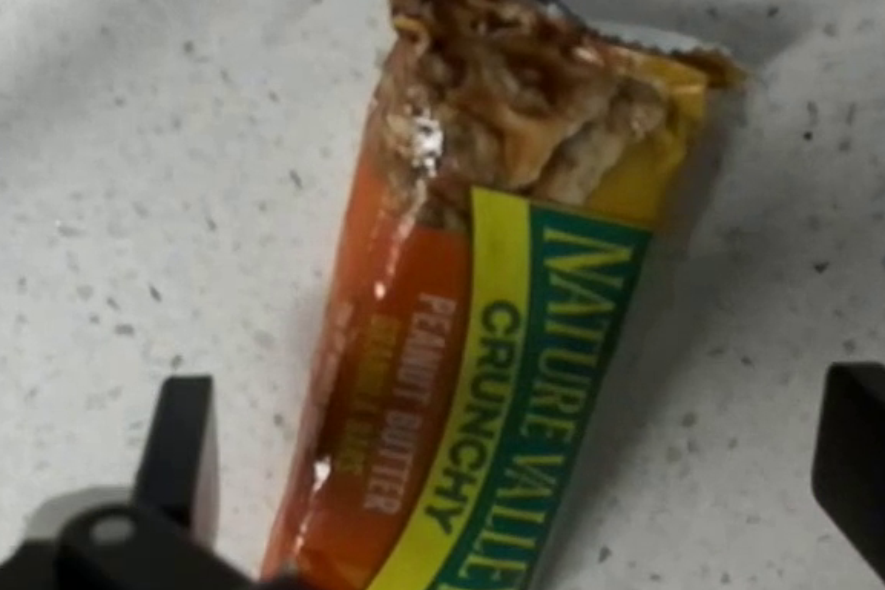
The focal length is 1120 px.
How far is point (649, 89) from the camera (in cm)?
14.5
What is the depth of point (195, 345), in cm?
18.5
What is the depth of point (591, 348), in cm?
15.4
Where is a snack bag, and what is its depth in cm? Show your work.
Pixel: (532, 121)
Opposite edges: (337, 251), (608, 362)
Size in the image = sqrt((608 - 337)^2 + (362 - 251)^2) = 293 px
Real size ≈ 4.1 cm
Distance from the camera = focal length * real size / size in the image = 1120 * 4.1 / 293 = 15.7 cm
